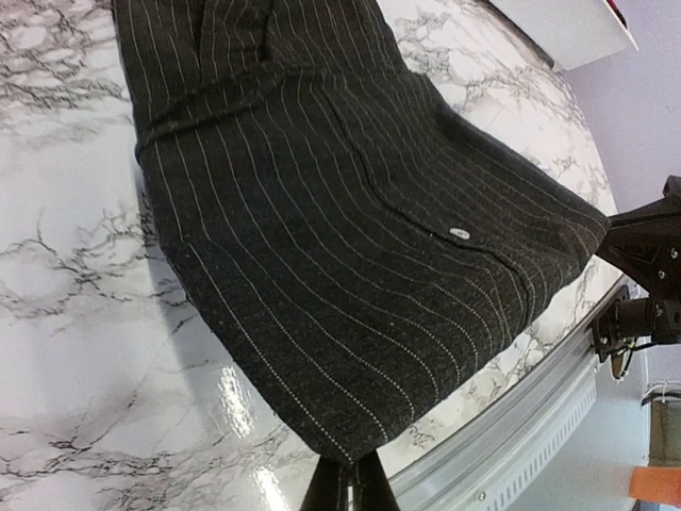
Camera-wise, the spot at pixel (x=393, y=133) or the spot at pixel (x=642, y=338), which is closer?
The spot at pixel (x=393, y=133)
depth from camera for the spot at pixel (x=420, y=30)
About 334 mm
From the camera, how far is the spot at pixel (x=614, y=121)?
About 535 mm
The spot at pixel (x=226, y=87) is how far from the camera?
About 195 mm
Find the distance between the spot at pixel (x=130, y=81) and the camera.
About 178 mm
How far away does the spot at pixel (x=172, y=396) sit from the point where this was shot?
About 170 mm
